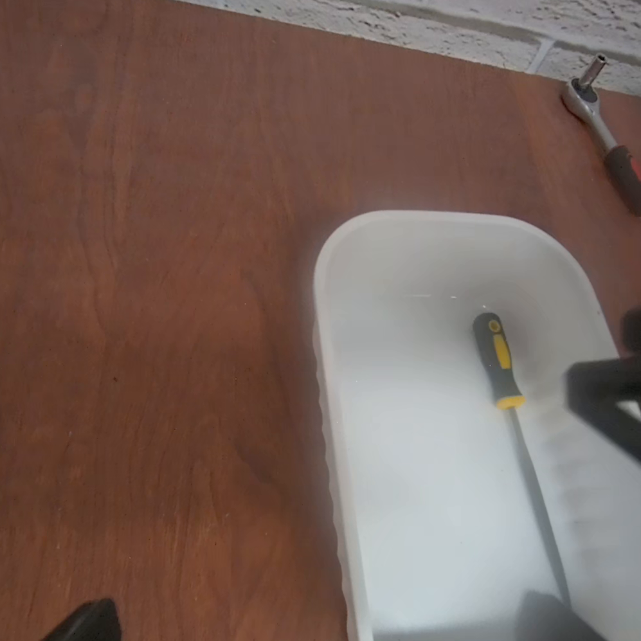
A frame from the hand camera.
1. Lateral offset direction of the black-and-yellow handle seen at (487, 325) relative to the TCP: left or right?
right
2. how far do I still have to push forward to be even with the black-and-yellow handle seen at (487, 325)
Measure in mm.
roughly 210 millimeters
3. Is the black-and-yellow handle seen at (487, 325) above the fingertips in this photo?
yes
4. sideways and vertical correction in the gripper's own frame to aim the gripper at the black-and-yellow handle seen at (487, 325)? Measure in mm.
110 millimeters right / 25 millimeters down
